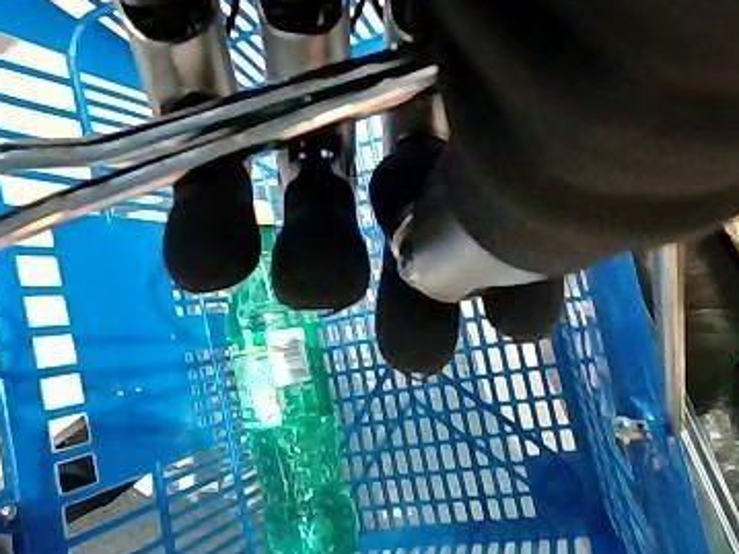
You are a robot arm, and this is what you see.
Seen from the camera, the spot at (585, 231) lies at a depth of 7 cm.
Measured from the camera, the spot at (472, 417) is 44 cm away.
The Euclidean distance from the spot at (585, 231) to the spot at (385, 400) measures 39 cm.
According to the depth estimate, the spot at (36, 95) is 33 cm from the camera.
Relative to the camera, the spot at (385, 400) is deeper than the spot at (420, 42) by 34 cm.
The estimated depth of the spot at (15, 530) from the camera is 26 cm.
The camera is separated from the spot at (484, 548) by 40 cm.
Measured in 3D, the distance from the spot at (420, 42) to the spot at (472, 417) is 37 cm.
